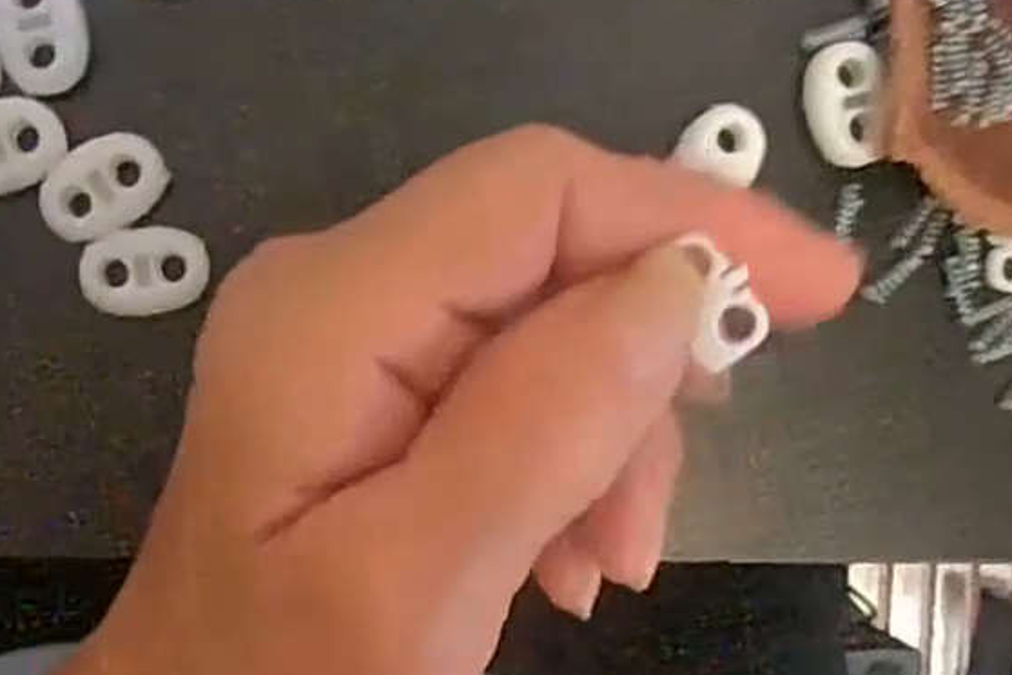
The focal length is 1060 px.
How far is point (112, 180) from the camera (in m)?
0.184
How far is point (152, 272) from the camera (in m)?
0.188
